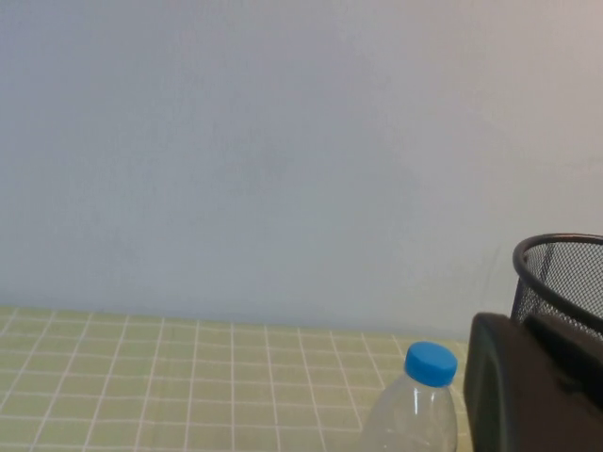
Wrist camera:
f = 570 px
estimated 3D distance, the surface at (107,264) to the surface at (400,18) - 482 mm
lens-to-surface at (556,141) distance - 765 mm
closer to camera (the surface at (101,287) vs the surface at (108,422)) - the surface at (108,422)
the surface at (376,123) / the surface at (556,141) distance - 249 mm
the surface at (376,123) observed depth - 724 mm
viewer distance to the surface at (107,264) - 757 mm
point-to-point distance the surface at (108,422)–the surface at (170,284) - 234 mm
